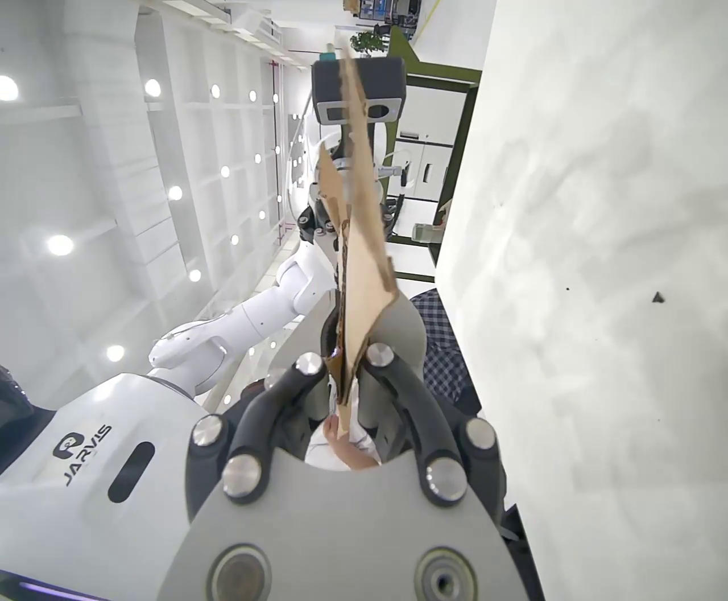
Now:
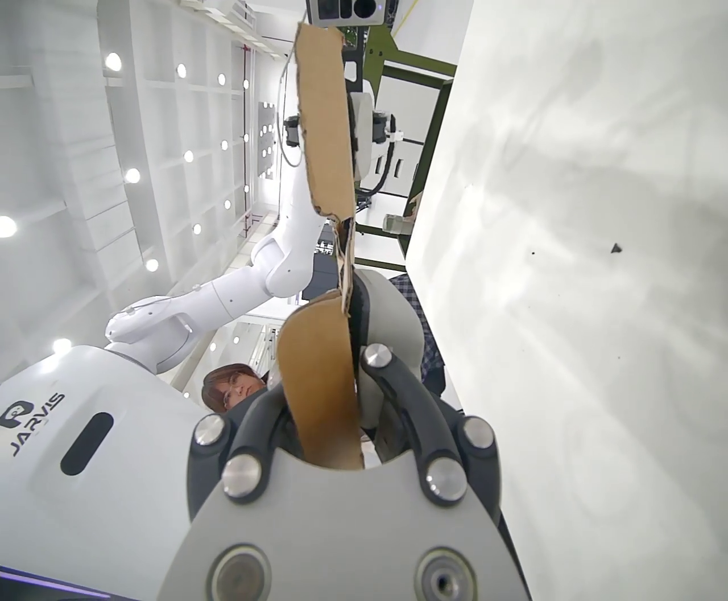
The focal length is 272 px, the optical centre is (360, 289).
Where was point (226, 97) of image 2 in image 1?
[257, 112]
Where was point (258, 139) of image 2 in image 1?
[289, 150]
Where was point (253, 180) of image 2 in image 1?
[286, 189]
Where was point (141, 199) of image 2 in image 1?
[184, 214]
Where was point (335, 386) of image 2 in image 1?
moved
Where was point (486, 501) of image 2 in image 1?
on the gripper
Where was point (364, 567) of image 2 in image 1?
on the gripper
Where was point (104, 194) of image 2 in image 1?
[151, 211]
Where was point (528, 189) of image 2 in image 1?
[563, 216]
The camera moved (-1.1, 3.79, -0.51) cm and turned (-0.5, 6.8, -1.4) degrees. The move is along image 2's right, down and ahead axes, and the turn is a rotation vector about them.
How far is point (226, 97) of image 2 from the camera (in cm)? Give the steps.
Match in image 1: (257, 112)
Lens distortion: too large to triangulate
Depth by eye ≈ 507.6 cm
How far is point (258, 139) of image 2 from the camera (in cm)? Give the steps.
Match in image 1: (289, 150)
Lens distortion: small
Corrected for the turn = (289, 150) rotated by (0.5, -6.8, 1.4) degrees = (256, 139)
Disparity in x = 256 - 258 = -2 px, too small to triangulate
Depth by eye ≈ 596.5 cm
